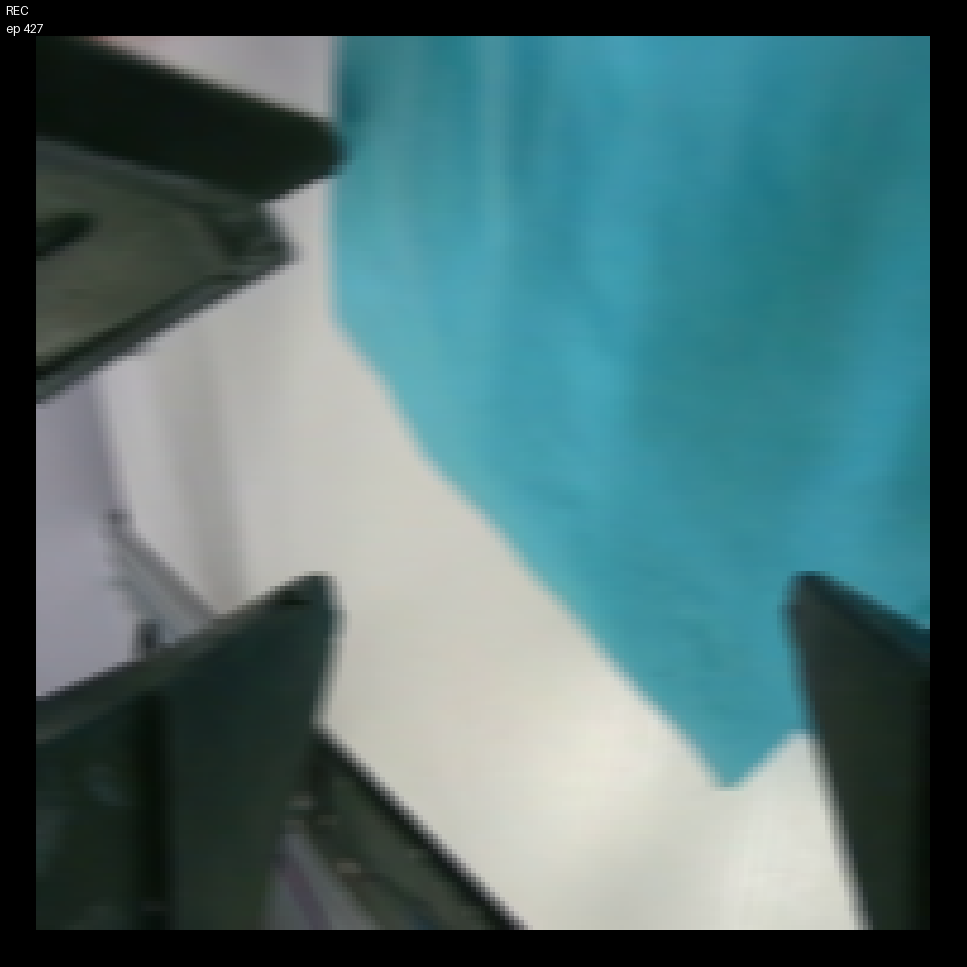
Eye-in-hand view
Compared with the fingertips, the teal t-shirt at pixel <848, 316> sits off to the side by 6.7cm right.
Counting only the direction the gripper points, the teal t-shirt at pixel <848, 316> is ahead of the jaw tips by 7.0cm.
